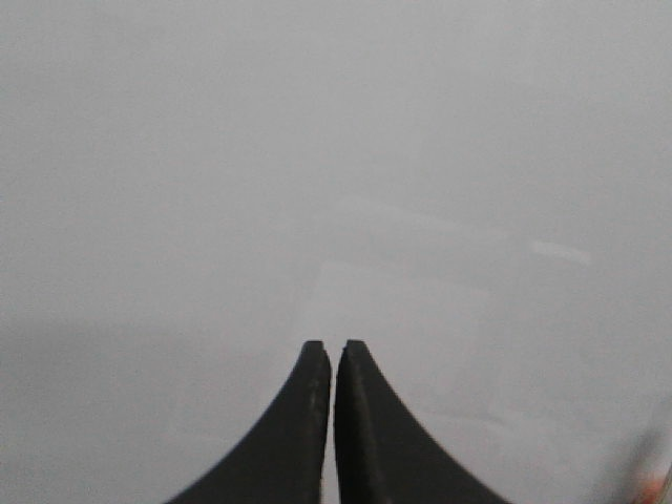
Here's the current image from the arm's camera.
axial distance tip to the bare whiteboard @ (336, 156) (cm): 9
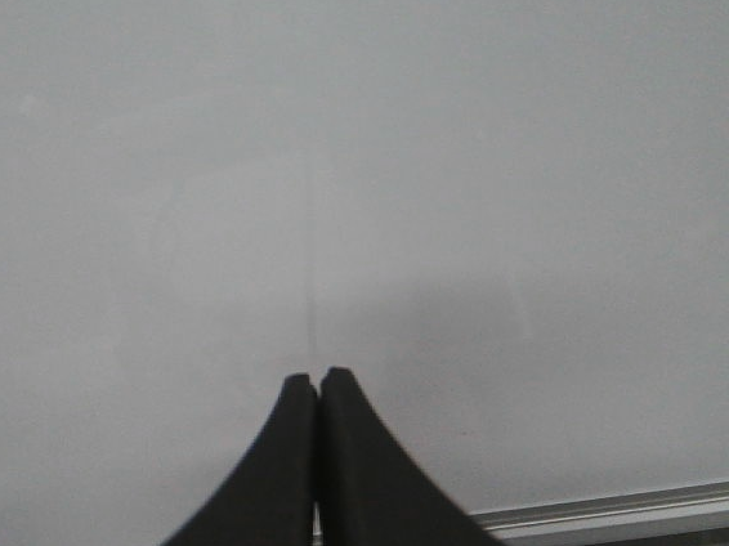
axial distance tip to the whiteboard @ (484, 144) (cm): 10
